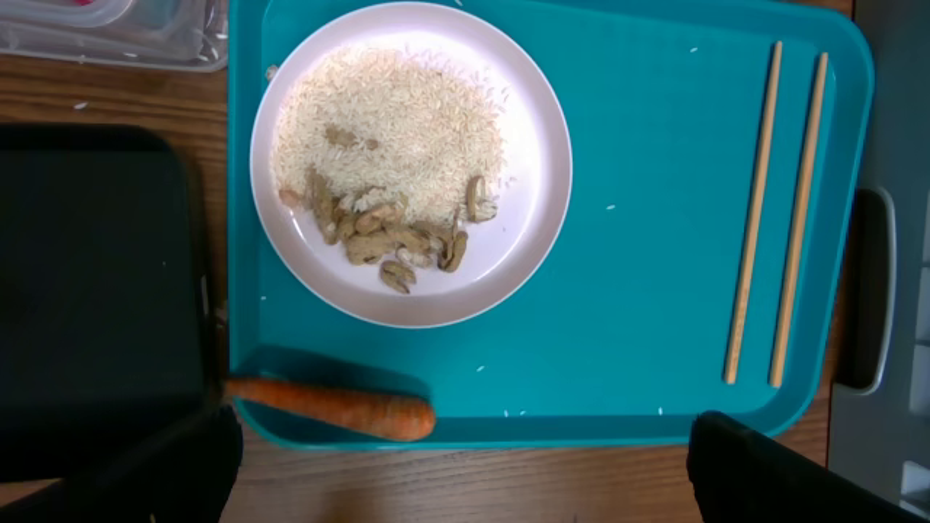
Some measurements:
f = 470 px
<question>Which side would I find the teal plastic tray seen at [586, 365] on relative to my fingers, left or right?
1. left
2. right</question>
<answer>2</answer>
<question>Which way is the round white plate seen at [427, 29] from the gripper, left or right?
1. left
2. right</question>
<answer>1</answer>
<question>How far to go forward till I'm level with the teal plastic tray?
1. 123 mm
2. 195 mm</question>
<answer>2</answer>
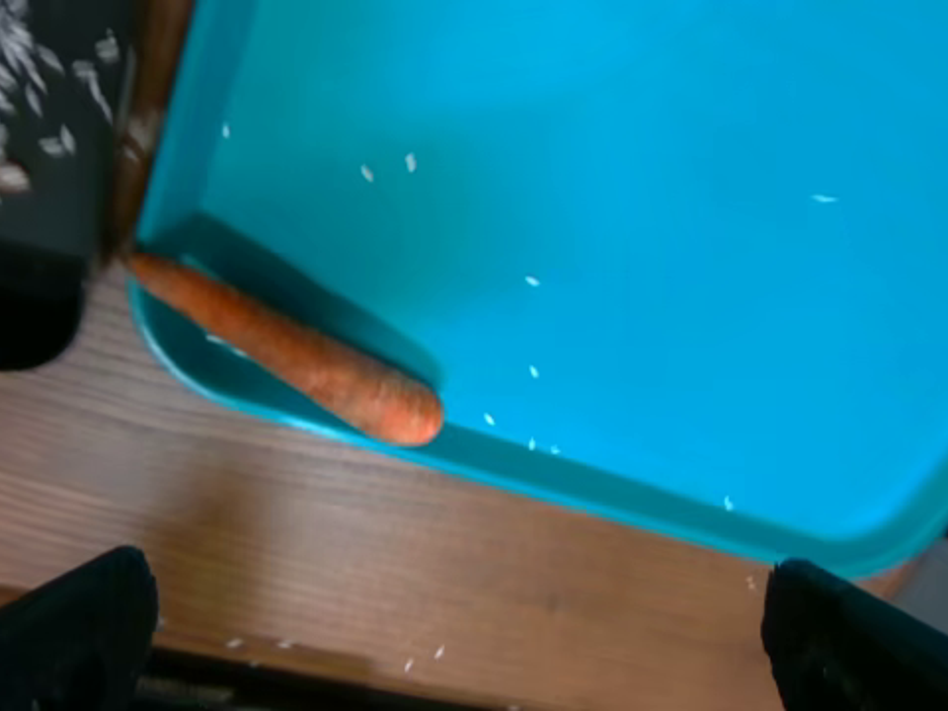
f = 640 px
<question>Which side would I find the teal plastic tray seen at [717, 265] on relative to my fingers, left or right?
1. left
2. right</question>
<answer>2</answer>
<question>How far to go forward till I'm level with the teal plastic tray?
1. 183 mm
2. 301 mm</question>
<answer>1</answer>
